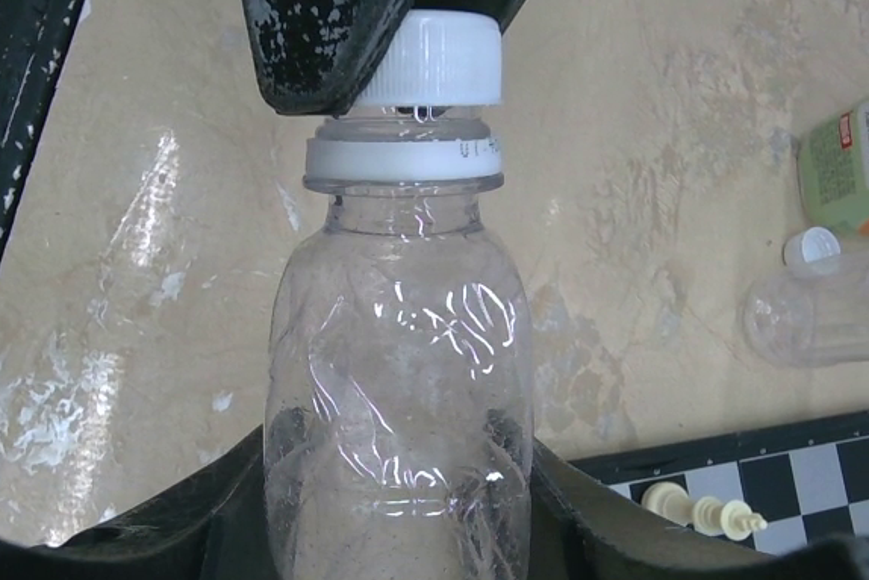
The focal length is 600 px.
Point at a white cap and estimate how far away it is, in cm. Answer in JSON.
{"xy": [441, 61], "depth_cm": 8.0}
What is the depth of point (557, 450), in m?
0.32
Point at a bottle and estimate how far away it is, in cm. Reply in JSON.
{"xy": [807, 315], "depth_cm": 37.5}
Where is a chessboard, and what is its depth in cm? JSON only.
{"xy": [804, 474], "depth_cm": 33.5}
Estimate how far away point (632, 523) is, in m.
0.08
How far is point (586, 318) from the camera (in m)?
0.34
